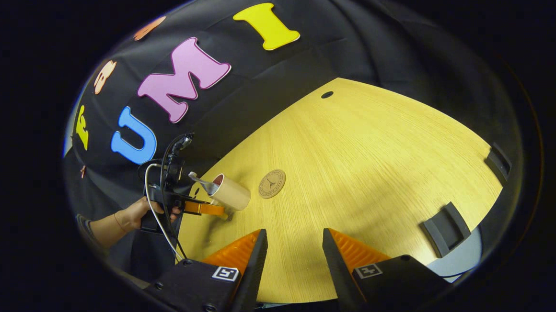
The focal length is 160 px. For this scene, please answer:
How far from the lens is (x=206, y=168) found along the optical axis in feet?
2.704

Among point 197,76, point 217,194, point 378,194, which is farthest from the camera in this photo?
point 197,76

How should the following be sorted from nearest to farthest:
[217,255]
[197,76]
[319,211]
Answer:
[217,255] → [319,211] → [197,76]

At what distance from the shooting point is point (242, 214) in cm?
38.6

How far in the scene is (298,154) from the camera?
40.8 centimetres

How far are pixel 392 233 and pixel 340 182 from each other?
14.5 centimetres

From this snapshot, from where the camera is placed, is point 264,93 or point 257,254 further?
point 264,93

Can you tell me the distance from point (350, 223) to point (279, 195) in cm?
18.7

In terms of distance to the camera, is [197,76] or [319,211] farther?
[197,76]

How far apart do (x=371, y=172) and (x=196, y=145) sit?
754 millimetres

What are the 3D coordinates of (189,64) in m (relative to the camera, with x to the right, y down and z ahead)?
(-0.360, -0.421, 0.431)

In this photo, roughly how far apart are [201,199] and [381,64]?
108.1 cm

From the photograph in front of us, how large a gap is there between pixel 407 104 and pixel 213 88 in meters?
0.676

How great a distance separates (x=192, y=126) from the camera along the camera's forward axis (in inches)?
24.79

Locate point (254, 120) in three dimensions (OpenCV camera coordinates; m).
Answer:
(-0.115, -0.193, 0.715)

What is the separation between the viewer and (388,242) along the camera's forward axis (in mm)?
132

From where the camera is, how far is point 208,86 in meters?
0.531

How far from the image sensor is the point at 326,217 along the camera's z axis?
0.755 ft

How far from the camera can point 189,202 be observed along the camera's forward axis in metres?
0.299

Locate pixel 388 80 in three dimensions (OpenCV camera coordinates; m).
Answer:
(0.477, -0.394, 0.468)

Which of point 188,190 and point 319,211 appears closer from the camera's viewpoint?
point 319,211

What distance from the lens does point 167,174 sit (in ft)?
0.908

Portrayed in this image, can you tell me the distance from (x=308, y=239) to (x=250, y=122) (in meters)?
0.633
